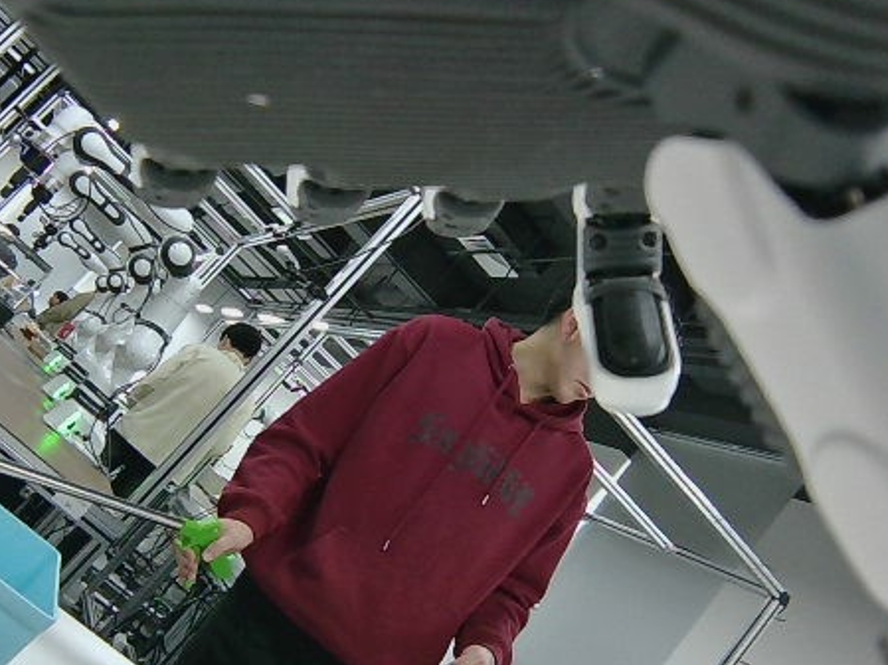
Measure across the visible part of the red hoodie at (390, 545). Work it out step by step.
Actual size ≈ 54.3 cm
Edges: (307, 630), (533, 403)
Apparent size = √((533 - 307)² + (630 - 403)²) = 320 px
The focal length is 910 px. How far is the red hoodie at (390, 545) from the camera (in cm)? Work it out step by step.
Distance = focal length × actual size / apparent size = 910 × 54.3 / 320 = 154.4 cm
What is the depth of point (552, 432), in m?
1.596
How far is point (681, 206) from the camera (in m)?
0.095
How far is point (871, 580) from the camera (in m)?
0.112
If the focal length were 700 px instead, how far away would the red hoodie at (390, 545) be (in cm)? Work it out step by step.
Distance = focal length × actual size / apparent size = 700 × 54.3 / 320 = 118.8 cm
